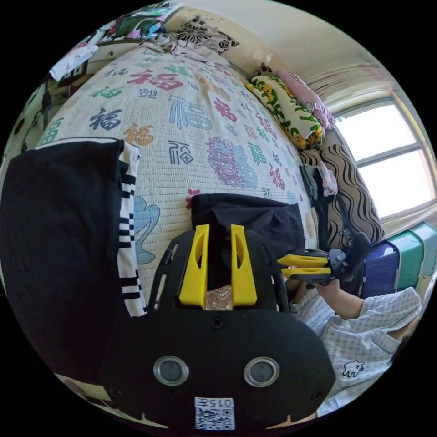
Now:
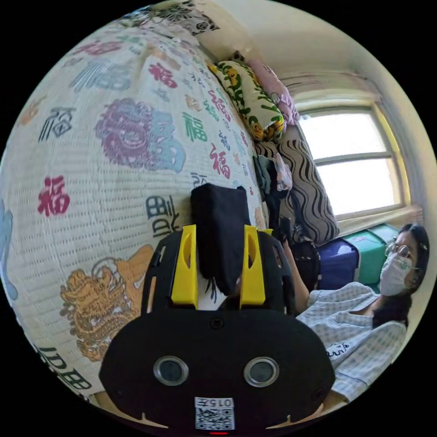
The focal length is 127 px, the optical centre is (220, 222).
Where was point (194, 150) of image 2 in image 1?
[260, 172]
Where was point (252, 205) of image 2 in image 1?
[303, 211]
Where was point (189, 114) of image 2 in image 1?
[251, 142]
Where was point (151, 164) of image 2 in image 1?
[241, 184]
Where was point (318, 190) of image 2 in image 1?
[362, 193]
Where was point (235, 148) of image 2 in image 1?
[285, 163]
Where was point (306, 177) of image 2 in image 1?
[350, 180]
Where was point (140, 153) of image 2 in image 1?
[235, 177]
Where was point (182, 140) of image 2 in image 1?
[253, 166]
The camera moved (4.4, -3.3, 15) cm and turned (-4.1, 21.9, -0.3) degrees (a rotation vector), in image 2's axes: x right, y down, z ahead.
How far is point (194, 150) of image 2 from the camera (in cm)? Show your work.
Same point in image 1: (260, 172)
Lens distortion: too large to triangulate
Estimated depth ≈ 28.1 cm
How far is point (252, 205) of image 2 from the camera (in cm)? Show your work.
Same point in image 1: (303, 211)
Lens distortion: too large to triangulate
Estimated depth ≈ 59.9 cm
